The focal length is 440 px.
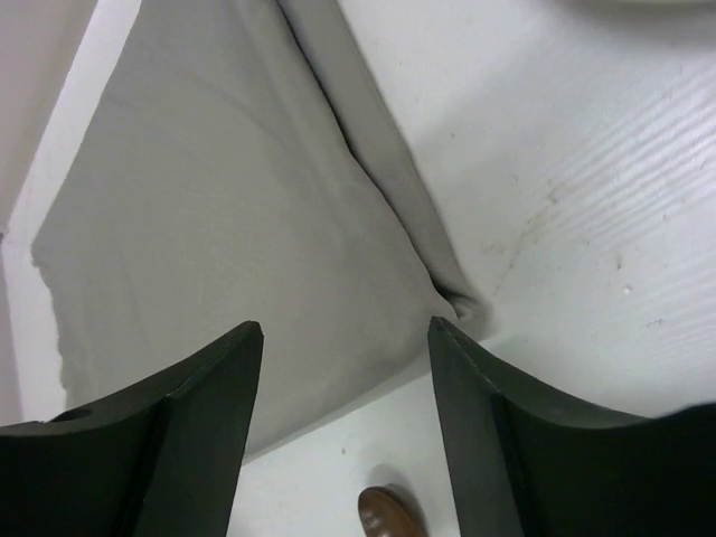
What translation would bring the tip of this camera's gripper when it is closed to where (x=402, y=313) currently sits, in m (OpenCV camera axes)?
(0.023, -0.001, 0.042)

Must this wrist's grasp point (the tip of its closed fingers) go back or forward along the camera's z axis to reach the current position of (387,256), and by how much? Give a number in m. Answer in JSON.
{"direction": "forward", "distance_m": 0.043}

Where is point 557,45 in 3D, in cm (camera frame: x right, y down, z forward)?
(7.7, -8.8, 17.0)

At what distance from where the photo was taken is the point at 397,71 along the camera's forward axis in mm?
218

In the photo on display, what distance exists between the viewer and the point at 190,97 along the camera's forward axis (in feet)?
1.087

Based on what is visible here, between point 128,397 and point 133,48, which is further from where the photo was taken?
point 133,48

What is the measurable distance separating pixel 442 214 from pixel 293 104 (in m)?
0.097

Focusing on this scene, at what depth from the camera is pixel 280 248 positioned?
0.266m

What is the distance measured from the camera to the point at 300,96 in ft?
0.739

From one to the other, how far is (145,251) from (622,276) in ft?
1.177

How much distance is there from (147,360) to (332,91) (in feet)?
0.940

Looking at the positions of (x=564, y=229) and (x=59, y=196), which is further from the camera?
(x=59, y=196)

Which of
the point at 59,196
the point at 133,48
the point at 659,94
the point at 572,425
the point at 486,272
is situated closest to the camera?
the point at 572,425

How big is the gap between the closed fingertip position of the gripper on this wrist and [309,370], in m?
0.107

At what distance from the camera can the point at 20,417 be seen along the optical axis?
2.196 ft

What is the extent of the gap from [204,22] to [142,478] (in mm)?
340

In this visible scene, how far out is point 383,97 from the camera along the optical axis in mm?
224

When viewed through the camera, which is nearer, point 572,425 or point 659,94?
point 572,425

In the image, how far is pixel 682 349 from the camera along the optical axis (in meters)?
0.144

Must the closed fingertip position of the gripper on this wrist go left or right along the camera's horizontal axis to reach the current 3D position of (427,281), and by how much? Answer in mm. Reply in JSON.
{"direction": "right", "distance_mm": 33}

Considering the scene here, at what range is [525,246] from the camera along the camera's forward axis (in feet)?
0.584

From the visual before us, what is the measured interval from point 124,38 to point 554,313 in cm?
47.3

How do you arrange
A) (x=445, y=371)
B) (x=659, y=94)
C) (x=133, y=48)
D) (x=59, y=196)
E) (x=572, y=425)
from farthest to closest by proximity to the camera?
(x=59, y=196)
(x=133, y=48)
(x=659, y=94)
(x=445, y=371)
(x=572, y=425)

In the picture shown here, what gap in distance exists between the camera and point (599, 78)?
0.527 ft

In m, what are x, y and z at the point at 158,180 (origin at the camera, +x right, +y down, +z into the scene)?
(-0.168, -0.076, 0.365)

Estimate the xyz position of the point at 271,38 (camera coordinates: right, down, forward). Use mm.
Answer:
(-49, -128, 240)

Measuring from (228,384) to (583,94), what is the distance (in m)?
0.159
